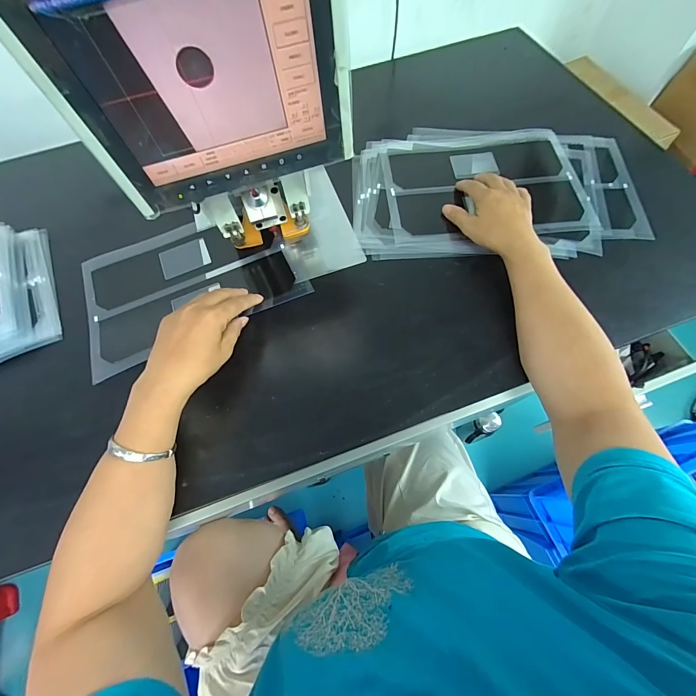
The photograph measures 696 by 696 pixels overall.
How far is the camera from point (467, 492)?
1.872ft

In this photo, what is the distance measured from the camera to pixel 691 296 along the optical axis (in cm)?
40.5

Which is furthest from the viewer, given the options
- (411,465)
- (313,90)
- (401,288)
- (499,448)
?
(499,448)

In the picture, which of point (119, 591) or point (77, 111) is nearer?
point (77, 111)

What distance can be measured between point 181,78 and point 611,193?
56.2 centimetres

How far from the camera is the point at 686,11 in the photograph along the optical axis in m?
0.91

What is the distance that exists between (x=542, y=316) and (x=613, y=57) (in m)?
1.40

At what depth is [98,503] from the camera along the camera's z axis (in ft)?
0.92

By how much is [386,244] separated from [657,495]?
37.6 centimetres

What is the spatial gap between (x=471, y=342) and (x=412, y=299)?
91 millimetres

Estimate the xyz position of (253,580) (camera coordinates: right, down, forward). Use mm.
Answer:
(-117, 286, 400)

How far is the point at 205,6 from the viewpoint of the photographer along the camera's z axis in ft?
0.69

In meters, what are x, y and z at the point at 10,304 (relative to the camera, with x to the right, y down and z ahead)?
(-0.437, -0.056, 0.421)

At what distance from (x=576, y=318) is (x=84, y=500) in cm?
49.9

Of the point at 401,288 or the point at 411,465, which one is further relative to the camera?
the point at 411,465

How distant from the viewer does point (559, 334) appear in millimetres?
333

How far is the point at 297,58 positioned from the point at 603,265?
1.429ft

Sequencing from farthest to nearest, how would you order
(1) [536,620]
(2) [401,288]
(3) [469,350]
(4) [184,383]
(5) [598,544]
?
(2) [401,288]
(3) [469,350]
(4) [184,383]
(5) [598,544]
(1) [536,620]

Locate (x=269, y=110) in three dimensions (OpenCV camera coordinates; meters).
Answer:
(-0.067, -0.201, 0.275)

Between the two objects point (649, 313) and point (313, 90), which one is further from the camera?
point (649, 313)

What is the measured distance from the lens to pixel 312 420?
0.37 meters

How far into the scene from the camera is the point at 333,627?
290mm

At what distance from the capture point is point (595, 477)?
26.6 centimetres
